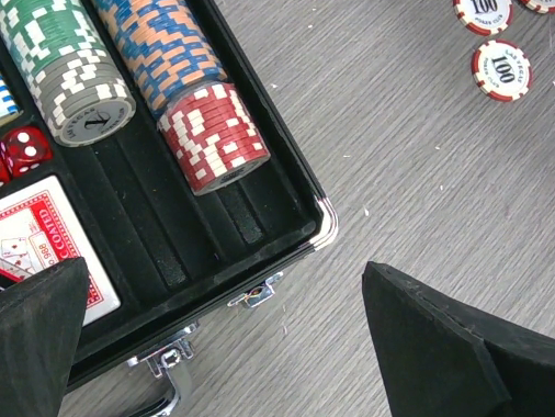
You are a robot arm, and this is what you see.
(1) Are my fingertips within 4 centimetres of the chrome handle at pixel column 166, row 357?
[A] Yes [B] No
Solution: [B] No
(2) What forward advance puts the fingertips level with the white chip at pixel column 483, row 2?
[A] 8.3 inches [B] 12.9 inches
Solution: [A] 8.3 inches
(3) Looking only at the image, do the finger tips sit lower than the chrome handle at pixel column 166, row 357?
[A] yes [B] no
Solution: [B] no
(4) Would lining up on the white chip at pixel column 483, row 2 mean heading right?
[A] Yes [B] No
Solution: [A] Yes
